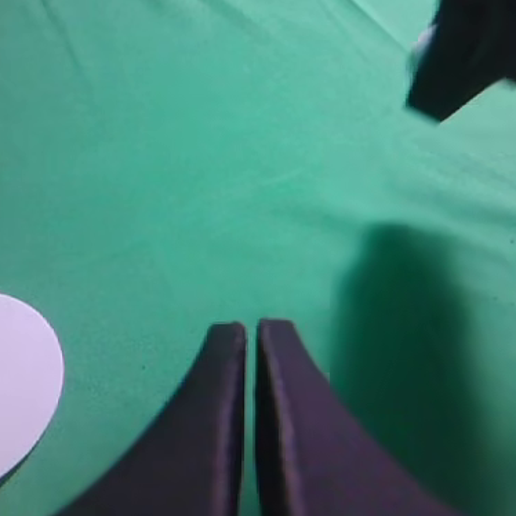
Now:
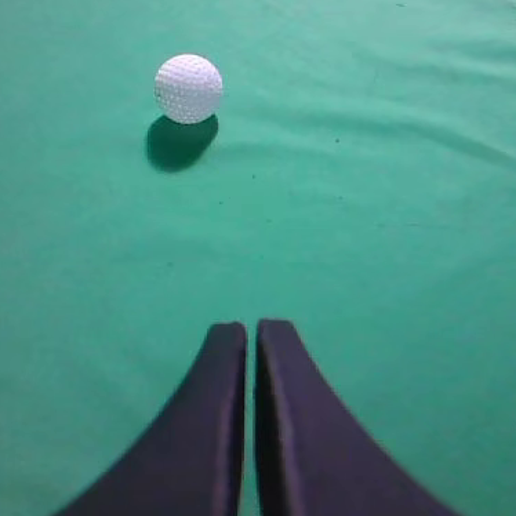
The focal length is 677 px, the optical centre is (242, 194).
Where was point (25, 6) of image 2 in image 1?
[207, 56]
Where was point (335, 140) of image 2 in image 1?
[510, 240]
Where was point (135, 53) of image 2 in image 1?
[309, 117]
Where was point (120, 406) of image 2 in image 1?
hidden
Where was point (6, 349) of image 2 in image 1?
hidden
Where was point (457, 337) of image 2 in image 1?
out of view
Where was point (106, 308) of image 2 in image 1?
hidden
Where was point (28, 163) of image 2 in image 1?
[202, 216]
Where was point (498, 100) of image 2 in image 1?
out of view
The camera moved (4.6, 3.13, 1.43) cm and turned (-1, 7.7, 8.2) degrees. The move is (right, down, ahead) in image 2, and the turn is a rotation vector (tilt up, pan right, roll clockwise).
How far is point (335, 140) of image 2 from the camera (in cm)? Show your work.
Same point in image 1: (510, 240)
Lens distortion: small
Corrected for the turn = (510, 240) rotated by (1, -7.7, -8.2) degrees = (412, 196)
Parallax in x = 412 - 335 = 77 px
Pixels from centre = 412 - 242 = 170 px
Depth = (focal length * move right - pixels from centre * move ahead) / parallax = (677 * 4.6 - 170 * 1.43) / 77 = (3114.2 - 243.1) / 77 = 2871.1 / 77 = 37.3 cm
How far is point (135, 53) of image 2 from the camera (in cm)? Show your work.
Same point in image 1: (309, 117)
Lens distortion: small
Corrected for the turn = (309, 117) rotated by (1, -7.7, -8.2) degrees = (206, 103)
Parallax in x = 206 - 135 = 71 px
Pixels from centre = 206 - 242 = -36 px
Depth = (focal length * move right - pixels from centre * move ahead) / parallax = (677 * 4.6 - (-36) * 1.43) / 71 = (3114.2 - (-51.48)) / 71 = 3165.68 / 71 = 44.6 cm
